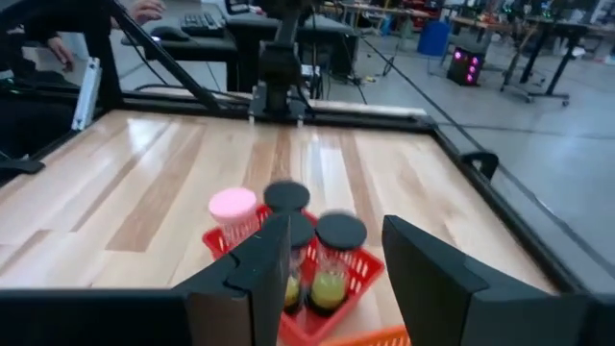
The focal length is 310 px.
1. What's the straight distance from the spot at <477, 273> over to the red basket at <364, 272>?
0.26 m
2. Report the depth value at the red basket at <364, 272>.
0.32 m
3. So how far away from us is the spot at <441, 89> in this picture?
4.19 m
4. Compute the depth of the spot at <563, 224> in camera coordinates.
1.89 m
5. From where this photo was taken, how far away is the spot at <556, 109>?
3.99 m
6. how much further back is the spot at <378, 90> compared to the spot at <477, 273>
3.63 m
